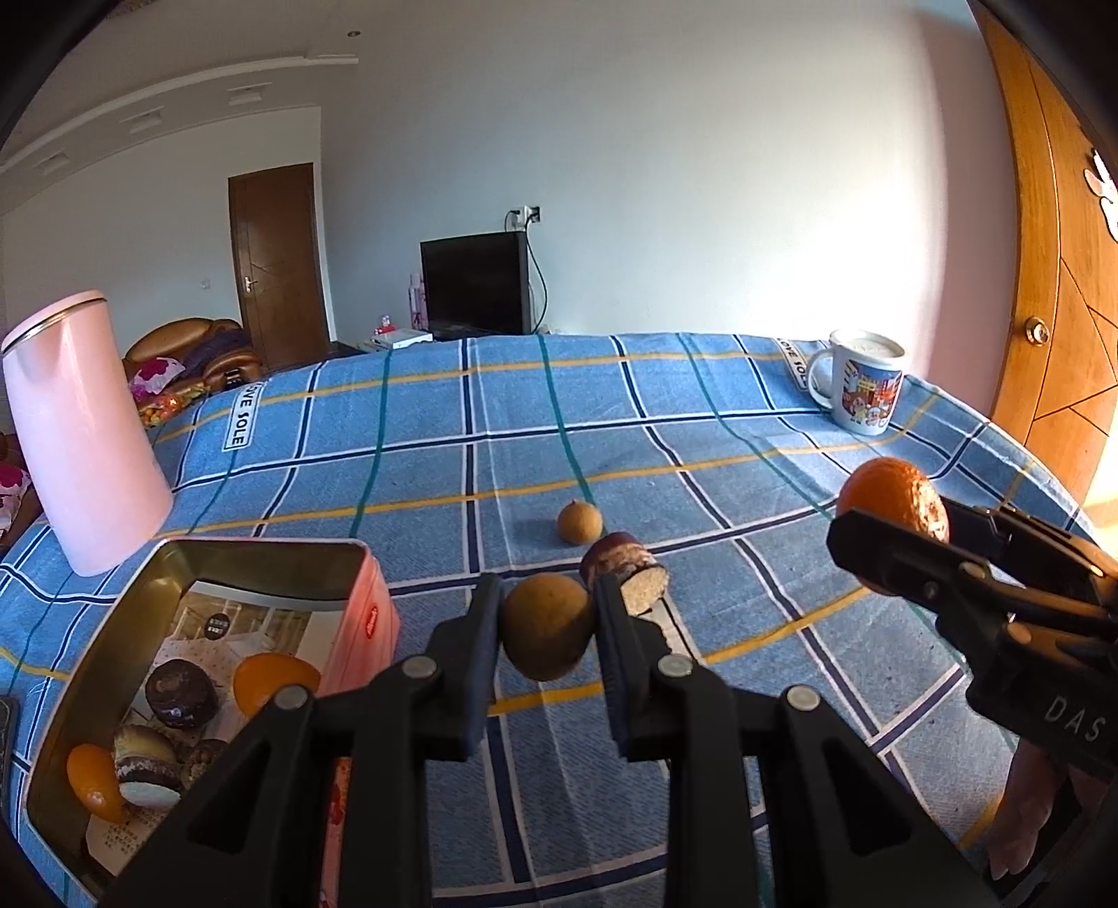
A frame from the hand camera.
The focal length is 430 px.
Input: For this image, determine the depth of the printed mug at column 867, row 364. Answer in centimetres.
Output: 32.5 cm
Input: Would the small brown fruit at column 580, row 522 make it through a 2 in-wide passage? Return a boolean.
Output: true
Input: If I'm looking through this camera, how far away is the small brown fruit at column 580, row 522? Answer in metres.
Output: 0.235 m
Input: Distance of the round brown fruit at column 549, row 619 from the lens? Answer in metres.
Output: 0.101 m
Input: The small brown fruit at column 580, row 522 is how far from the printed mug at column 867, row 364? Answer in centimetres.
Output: 34.0 cm
